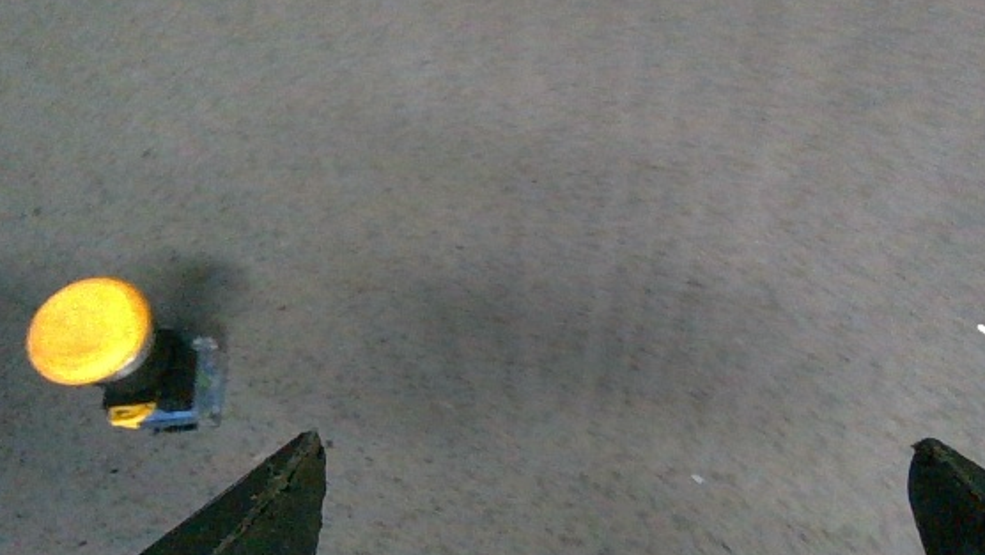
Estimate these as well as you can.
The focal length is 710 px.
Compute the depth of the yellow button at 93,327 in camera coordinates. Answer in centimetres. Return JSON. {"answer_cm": 23}
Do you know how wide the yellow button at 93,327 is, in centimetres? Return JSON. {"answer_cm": 4}
